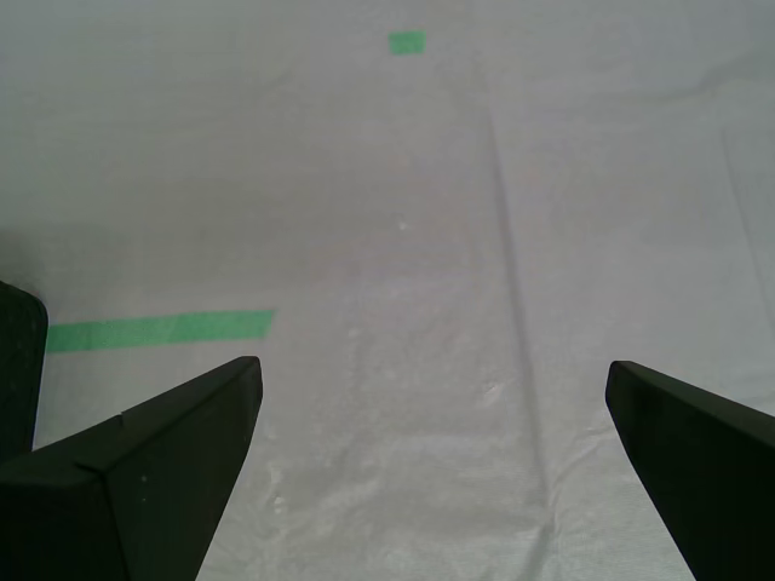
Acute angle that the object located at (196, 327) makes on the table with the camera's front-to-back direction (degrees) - 81°
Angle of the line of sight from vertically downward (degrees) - 14°
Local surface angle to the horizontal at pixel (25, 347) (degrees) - 41°
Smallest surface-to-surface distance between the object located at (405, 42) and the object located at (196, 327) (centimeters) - 21.7 centimeters
